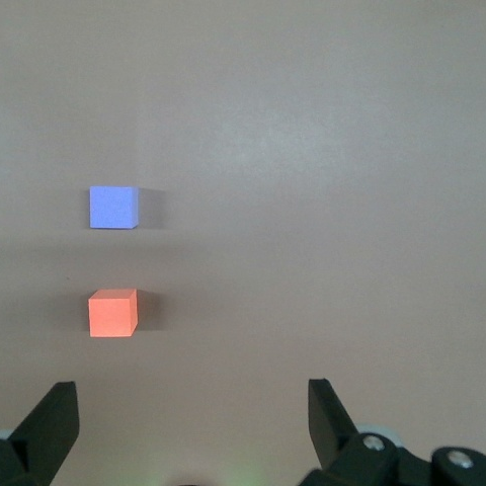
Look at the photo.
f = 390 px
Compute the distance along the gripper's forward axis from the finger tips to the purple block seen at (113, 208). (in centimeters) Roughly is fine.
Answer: The purple block seen at (113, 208): 42 centimeters.
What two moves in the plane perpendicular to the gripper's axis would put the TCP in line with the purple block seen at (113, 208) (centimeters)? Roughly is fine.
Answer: You'd move 14 centimeters to the left and 7 centimeters up.
